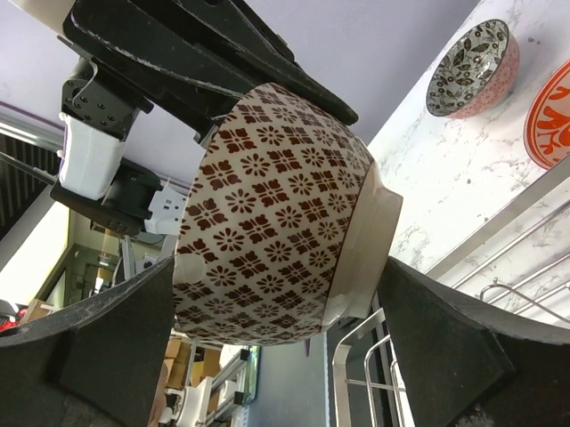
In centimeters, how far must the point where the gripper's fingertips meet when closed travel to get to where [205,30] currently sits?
10.5

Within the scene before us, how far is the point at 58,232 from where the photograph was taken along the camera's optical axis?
4.39m

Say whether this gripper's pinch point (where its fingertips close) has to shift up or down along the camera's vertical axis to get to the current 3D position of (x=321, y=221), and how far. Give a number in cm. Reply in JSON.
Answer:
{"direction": "up", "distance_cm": 1.9}

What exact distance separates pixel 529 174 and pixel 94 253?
218.02 inches

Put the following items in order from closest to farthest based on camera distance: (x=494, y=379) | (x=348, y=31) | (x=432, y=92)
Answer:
(x=494, y=379), (x=432, y=92), (x=348, y=31)

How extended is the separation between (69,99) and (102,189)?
0.18 metres

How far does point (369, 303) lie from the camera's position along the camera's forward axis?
0.424ft

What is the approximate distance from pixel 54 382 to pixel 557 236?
36.3 centimetres

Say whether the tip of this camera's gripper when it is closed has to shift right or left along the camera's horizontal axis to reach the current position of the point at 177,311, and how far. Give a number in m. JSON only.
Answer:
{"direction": "left", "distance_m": 0.034}

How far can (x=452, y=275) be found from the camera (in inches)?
15.34

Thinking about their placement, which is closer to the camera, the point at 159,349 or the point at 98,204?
the point at 159,349

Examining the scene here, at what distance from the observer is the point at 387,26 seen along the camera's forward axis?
0.61 metres

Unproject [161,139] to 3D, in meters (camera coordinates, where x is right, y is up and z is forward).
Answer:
(-0.283, 0.174, 0.806)

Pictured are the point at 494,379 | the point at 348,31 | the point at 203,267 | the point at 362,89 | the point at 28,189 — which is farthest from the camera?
the point at 28,189

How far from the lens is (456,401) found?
82 mm

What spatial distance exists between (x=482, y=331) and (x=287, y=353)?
2.299 feet

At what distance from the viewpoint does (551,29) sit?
14.99 inches

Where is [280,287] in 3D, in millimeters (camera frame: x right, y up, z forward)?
(-1, -24, 114)

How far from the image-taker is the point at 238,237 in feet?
0.35

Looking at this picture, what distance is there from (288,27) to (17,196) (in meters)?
4.37

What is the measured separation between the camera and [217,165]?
10.8cm

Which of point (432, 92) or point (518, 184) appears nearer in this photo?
point (518, 184)

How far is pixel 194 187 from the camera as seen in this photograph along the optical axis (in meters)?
0.11

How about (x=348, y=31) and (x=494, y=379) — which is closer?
(x=494, y=379)

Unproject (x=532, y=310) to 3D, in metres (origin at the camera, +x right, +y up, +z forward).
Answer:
(0.214, -0.082, 0.296)

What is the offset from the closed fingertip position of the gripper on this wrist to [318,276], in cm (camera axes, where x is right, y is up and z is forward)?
(1.3, 0.0, -3.4)

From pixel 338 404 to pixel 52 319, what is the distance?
0.30 metres
